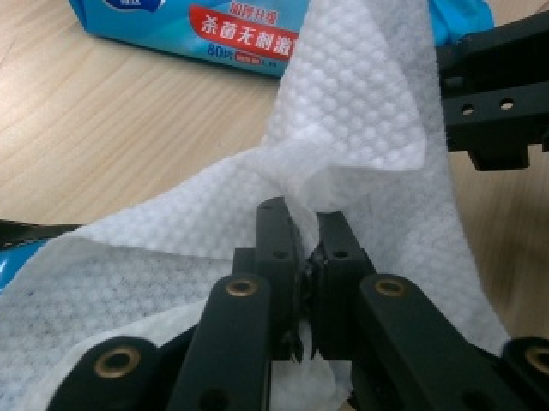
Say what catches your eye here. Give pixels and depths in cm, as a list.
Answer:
- white wet wipe (359, 120): 9.5 cm

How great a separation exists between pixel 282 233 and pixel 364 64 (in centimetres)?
4.7

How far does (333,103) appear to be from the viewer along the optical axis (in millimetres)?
97

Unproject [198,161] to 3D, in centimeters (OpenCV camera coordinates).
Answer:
(-3.4, -2.0, 16.7)

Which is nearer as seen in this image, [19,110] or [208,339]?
[208,339]

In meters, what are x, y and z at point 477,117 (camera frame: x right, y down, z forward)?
(0.059, -0.026, 0.110)

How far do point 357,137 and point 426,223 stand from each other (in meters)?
0.03

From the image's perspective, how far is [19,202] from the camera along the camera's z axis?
147 millimetres

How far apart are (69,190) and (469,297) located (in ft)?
0.49

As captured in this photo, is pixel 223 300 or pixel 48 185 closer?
pixel 223 300

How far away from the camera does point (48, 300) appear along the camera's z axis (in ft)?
0.29

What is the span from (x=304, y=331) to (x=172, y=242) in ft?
0.14

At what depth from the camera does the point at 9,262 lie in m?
0.09

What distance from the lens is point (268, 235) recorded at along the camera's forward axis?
0.09 metres

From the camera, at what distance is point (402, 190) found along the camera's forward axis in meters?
0.09

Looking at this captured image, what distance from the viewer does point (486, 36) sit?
0.12 meters

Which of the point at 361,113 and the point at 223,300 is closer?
the point at 223,300

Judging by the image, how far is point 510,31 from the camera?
11.1cm
